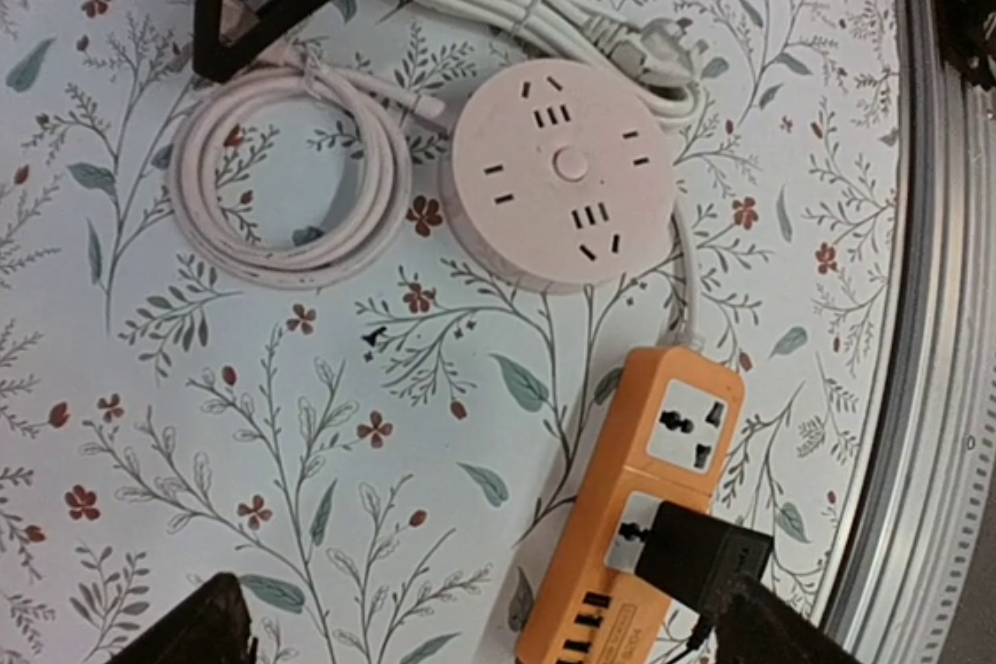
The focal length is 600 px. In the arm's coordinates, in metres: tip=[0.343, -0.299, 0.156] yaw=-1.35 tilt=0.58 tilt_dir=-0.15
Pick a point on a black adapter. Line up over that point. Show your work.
Black adapter: at (699, 558)
Spot straight below the gripper: (397, 469)
Error right in the image ≈ 0.101 m
Error up in the image ≈ -0.029 m
Image right, in the arm's axes = (cos(yaw), sin(yaw)) = (cos(-1.35), sin(-1.35)) = (0.219, -0.976)
Image up, in the arm's axes = (-sin(yaw), cos(yaw)) = (0.976, 0.219)
Move = error right × image right + error up × image up = 0.101 × (0.219, -0.976) + (-0.029) × (0.976, 0.219) = (-0.006, -0.105) m
Goal = tip + move = (0.343, -0.299) + (-0.006, -0.105) = (0.337, -0.404) m
Distance to move = √((-0.006)² + (-0.105)²) = 0.105 m
Lined up to begin with (within 0.02 m)? 0.105 ≥ 0.02, so no
